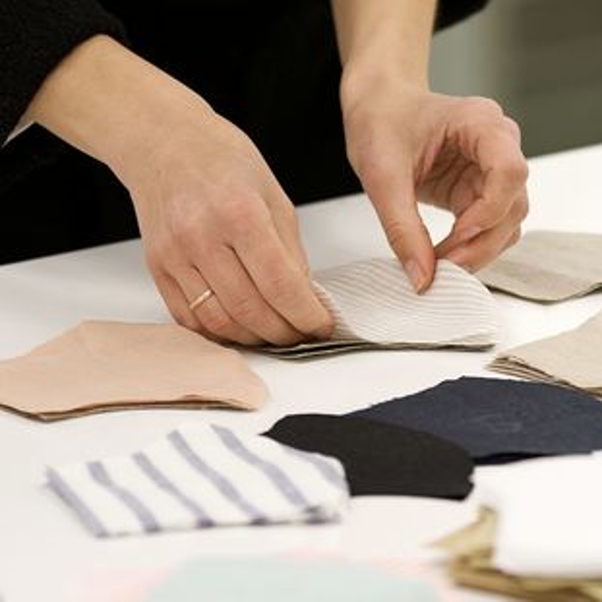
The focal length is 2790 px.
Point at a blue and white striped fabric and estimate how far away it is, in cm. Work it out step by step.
Location: (202, 482)
Endpoints: (51, 486), (345, 479)
Size in pixels = √((345 − 51)² + (486 − 479)²) = 294 px
Real size ≈ 13.1 cm
Distance from the camera = focal length × real size ÷ size in pixels = 2790 × 13.1 ÷ 294 = 124.3 cm
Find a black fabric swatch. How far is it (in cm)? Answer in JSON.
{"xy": [510, 419], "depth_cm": 131.5}
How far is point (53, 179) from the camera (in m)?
1.835
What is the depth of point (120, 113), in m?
1.502
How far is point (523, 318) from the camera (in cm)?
151.2
